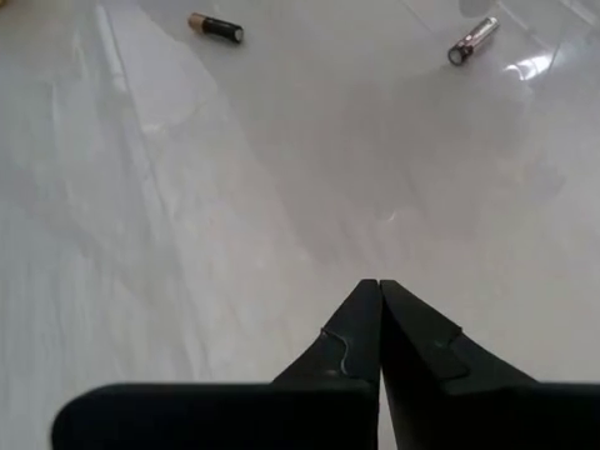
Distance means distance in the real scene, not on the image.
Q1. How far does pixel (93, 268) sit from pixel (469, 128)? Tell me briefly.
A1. Just about 255 mm.

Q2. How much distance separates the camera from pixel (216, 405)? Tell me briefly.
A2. About 36 mm from the camera.

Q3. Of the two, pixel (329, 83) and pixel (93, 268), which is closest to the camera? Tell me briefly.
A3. Pixel (93, 268) sits closer.

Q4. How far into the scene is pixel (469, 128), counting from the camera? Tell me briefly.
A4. 266 mm or so.

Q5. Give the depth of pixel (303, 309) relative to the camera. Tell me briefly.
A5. Estimated at 220 mm.

